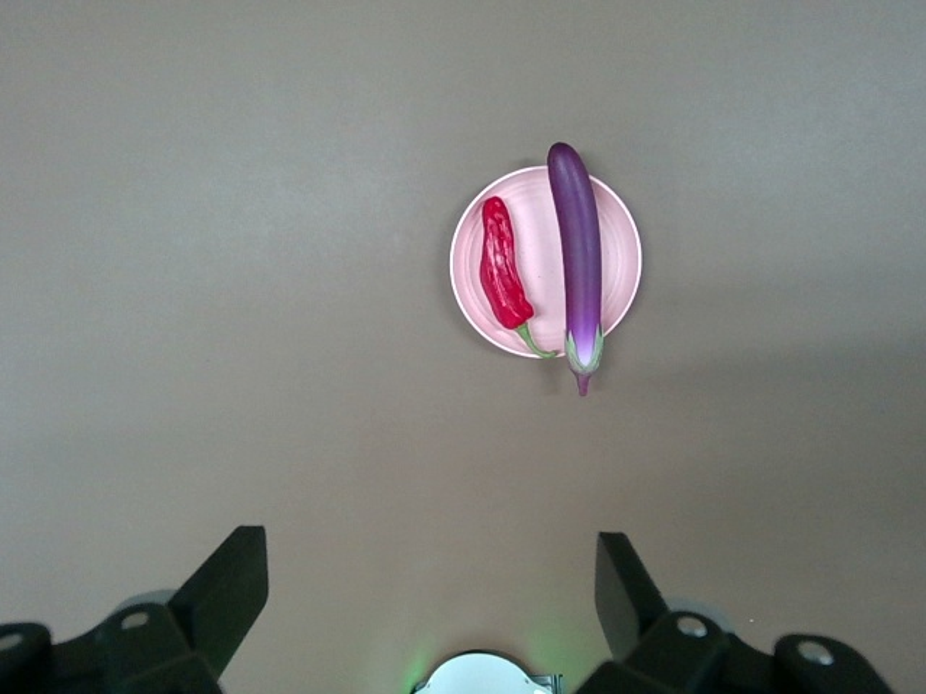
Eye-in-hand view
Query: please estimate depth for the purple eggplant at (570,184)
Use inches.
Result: 20.6 inches
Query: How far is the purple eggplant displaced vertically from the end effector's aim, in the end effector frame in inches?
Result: Up: 7.4 inches
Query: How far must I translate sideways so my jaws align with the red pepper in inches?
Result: Right: 2.2 inches
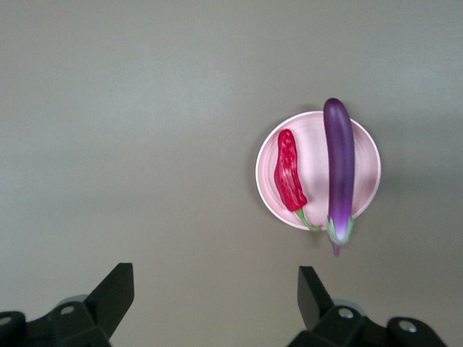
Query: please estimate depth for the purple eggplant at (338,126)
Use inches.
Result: 15.5 inches
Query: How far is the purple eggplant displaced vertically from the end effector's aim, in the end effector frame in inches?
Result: Up: 4.4 inches
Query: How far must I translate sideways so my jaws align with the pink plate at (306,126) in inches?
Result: Right: 5.1 inches
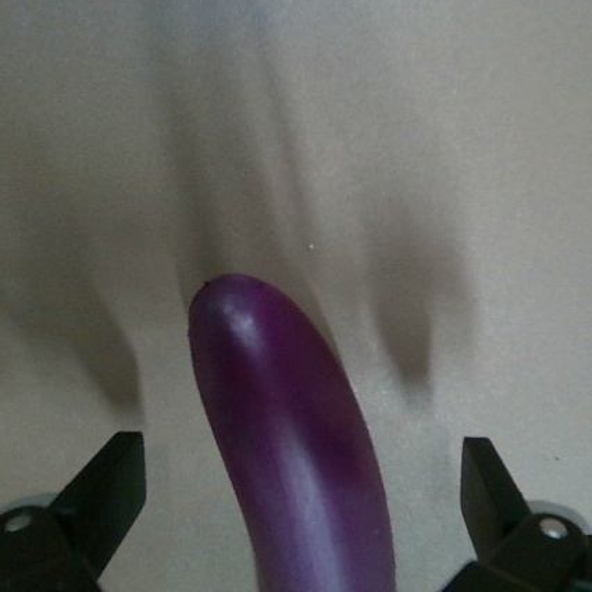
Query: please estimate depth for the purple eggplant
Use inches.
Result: 5.2 inches
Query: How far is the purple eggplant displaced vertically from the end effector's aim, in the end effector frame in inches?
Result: Up: 1.0 inches
